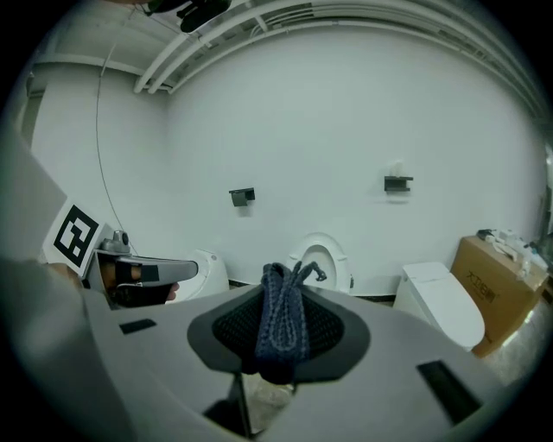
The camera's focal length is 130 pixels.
1. Depth comparison between the spot at pixel (339, 183) and the spot at pixel (276, 245): which is farther?
[1] the spot at pixel (276, 245)
[2] the spot at pixel (339, 183)
[1] the spot at pixel (276, 245)
2. What's the depth of the spot at pixel (197, 116) in this frame?
[1] 1562 mm
[2] 994 mm
[2] 994 mm
3. How far back from the lens is the spot at pixel (212, 139)?
[1] 2222 mm
[2] 1021 mm
[2] 1021 mm
4. What's the camera depth reading for the spot at pixel (266, 128)?
[1] 1664 mm
[2] 863 mm
[3] 447 mm
[2] 863 mm
5. Which has the lower depth value, the spot at pixel (307, 217) or the spot at pixel (232, 218)?
[1] the spot at pixel (232, 218)
[2] the spot at pixel (307, 217)
[2] the spot at pixel (307, 217)
6. Estimate the distance that separates the spot at pixel (212, 139) and the spot at pixel (197, 116).
[1] 213 mm
[2] 743 mm
[3] 398 mm
[3] 398 mm
7. If you stretched a string from the spot at pixel (307, 217) straight to the spot at pixel (266, 128), how long would it be?
[1] 1286 mm
[2] 755 mm
[2] 755 mm
